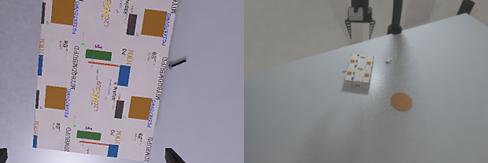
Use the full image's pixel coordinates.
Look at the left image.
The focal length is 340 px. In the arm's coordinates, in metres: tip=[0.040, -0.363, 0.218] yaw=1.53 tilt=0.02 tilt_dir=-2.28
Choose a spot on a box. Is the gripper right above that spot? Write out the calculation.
Box: at (102, 57)
Where the gripper would land: (99, 66)
Offset right in the picture ≈ 0.004 m
Offset up in the picture ≈ 0.009 m
Picture right, in the arm's axes = (cos(yaw), sin(yaw)) = (cos(1.53), sin(1.53)) = (0.041, 0.999)
Picture up, in the arm's axes = (-sin(yaw), cos(yaw)) = (-0.999, 0.041)
Move = offset right * picture right + offset up * picture up = 0.004 * (0.041, 0.999) + 0.009 * (-0.999, 0.041) = (-0.009, 0.004) m
Target = tip + move = (0.040, -0.363) + (-0.009, 0.004) = (0.031, -0.359) m
Distance to move = sqrt((-0.009)^2 + 0.004^2) = 0.010 m
Lined up (within 0.02 m)? 0.010 < 0.02, so yes
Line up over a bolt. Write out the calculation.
Bolt: at (175, 65)
Where the gripper would land: (99, 66)
Offset right in the picture ≈ 0.078 m
Offset up in the picture ≈ -0.007 m
Picture right, in the arm's axes = (cos(yaw), sin(yaw)) = (cos(1.53), sin(1.53)) = (0.041, 0.999)
Picture up, in the arm's axes = (-sin(yaw), cos(yaw)) = (-0.999, 0.041)
Move = offset right * picture right + offset up * picture up = 0.078 * (0.041, 0.999) + (-0.007) * (-0.999, 0.041) = (0.010, 0.078) m
Target = tip + move = (0.040, -0.363) + (0.010, 0.078) = (0.050, -0.285) m
Distance to move = sqrt(0.010^2 + 0.078^2) = 0.079 m
Lined up before moving (within 0.02 m)? 0.079 >= 0.02, so no
